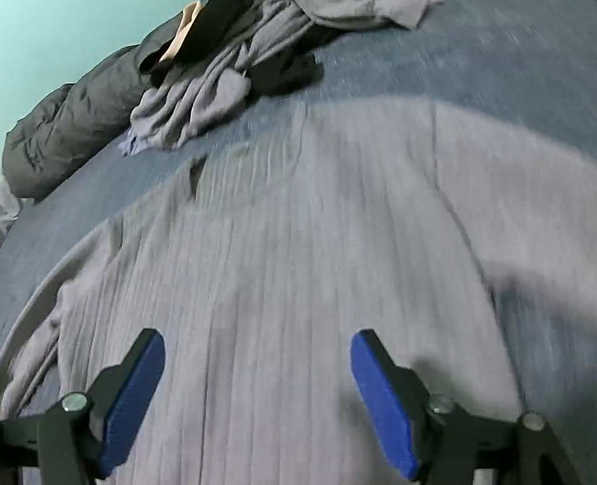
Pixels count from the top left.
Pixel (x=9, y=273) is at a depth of 622 millimeters.
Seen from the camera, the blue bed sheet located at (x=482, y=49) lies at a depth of 330 millimeters.
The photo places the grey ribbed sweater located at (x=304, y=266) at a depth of 241 millimeters.
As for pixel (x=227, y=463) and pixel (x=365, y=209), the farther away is pixel (x=365, y=209).
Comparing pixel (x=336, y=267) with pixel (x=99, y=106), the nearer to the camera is pixel (x=336, y=267).
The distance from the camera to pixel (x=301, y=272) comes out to 239 millimeters.
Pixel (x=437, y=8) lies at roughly 444 millimeters from the camera.
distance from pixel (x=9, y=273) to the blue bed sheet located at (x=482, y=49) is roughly 1040 millimeters
